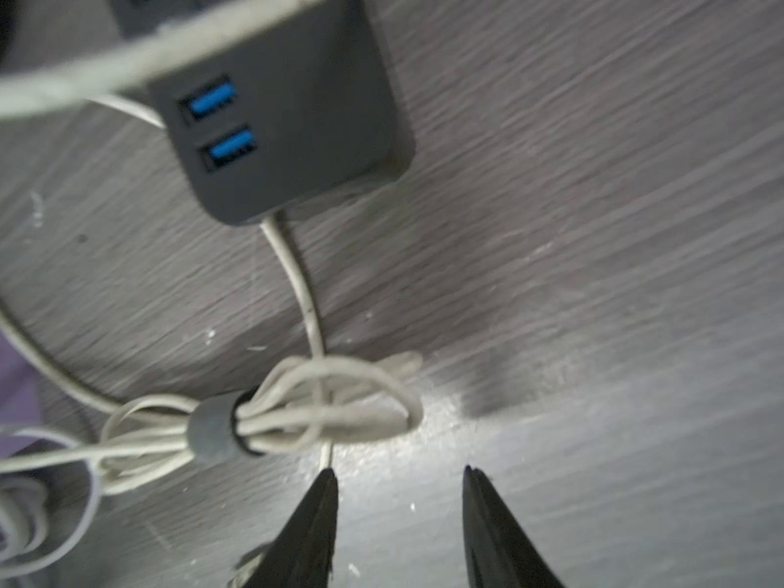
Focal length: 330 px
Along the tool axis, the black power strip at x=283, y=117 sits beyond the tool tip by 0.5 in.
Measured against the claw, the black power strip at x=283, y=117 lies left.
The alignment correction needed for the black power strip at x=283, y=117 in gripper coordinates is 1.0 in left and 3.5 in up.
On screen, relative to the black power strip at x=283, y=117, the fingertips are lower.
